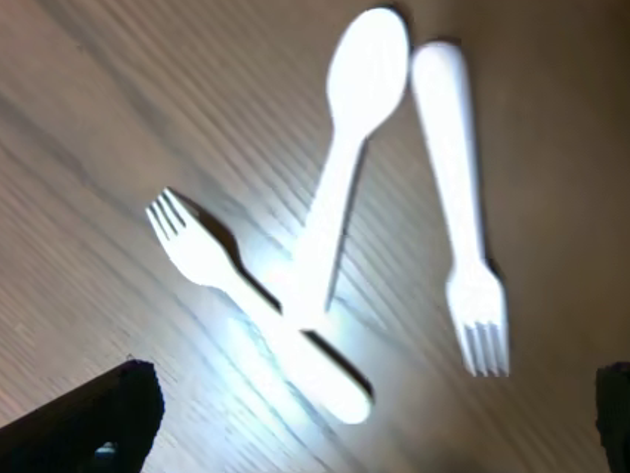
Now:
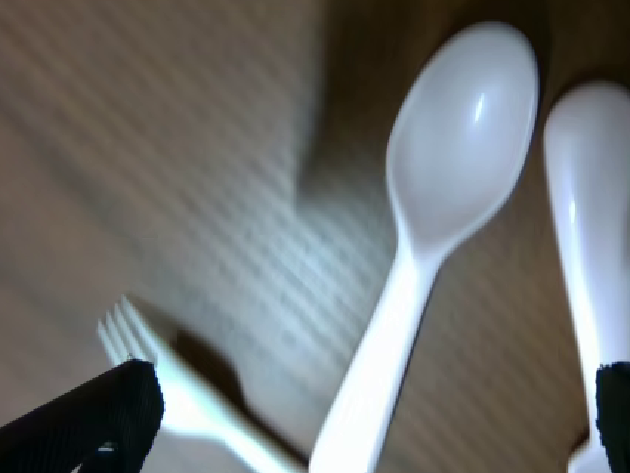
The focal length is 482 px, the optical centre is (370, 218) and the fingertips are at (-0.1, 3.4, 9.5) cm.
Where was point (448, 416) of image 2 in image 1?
[372, 261]
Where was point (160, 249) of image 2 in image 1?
[193, 153]
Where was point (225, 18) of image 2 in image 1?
[241, 7]
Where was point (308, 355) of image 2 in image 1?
[284, 224]
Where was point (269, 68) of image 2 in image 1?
[264, 35]
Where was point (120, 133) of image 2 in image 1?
[174, 76]
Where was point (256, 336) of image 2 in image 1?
[251, 213]
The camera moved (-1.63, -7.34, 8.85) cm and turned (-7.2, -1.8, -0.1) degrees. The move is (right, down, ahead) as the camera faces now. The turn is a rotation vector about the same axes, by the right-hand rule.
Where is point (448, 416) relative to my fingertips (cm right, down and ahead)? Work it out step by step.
Match in image 1: (372, 261)
Lens distortion: small
Without the rotation = (372, 261) rotated by (7.2, 1.8, 0.1) degrees = (387, 200)
Disparity in y = 200 - 416 = -216 px
Pixels from centre = 200 - 218 = -18 px
Depth = (focal length * move down - pixels from centre * move ahead) / disparity = (482 * (-7.34) - (-18) * 8.85) / (-216) = (-3537.88 - (-159.3)) / (-216) = -3378.58 / (-216) = 15.6 cm
Right of the camera = (x - centre x) * depth / focal length = (448 - 370) * 15.6 / 482 = 2.5 cm
Down from the camera = (y - centre y) * depth / focal length = (416 - 218) * 15.6 / 482 = 6.4 cm
From the fingertips = (right, down, depth) - fingertips = (2.5, 6.4, 15.6) - (-0.1, 3.4, 9.5) = (2.6, 3.0, 6.1) cm
If I closed now, would that point be between the fingertips? no
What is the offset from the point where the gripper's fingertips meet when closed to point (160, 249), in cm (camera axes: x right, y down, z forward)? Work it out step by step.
Match in image 1: (193, 153)
Lens distortion: small
Without the rotation = (193, 153) rotated by (7.2, 1.8, 0.1) degrees = (206, 91)
Disparity in y = 91 - 249 = -158 px
Pixels from centre = 91 - 218 = -127 px
Depth = (focal length * move down - pixels from centre * move ahead) / disparity = (482 * (-7.34) - (-127) * 8.85) / (-158) = (-3537.88 - (-1123.95)) / (-158) = -2413.93 / (-158) = 15.3 cm
Right of the camera = (x - centre x) * depth / focal length = (160 - 370) * 15.3 / 482 = -6.7 cm
Down from the camera = (y - centre y) * depth / focal length = (249 - 218) * 15.3 / 482 = 1.0 cm
From the fingertips = (right, down, depth) - fingertips = (-6.7, 1.0, 15.3) - (-0.1, 3.4, 9.5) = (-6.6, -2.4, 5.8) cm
If I closed now, would that point be between the fingertips? no
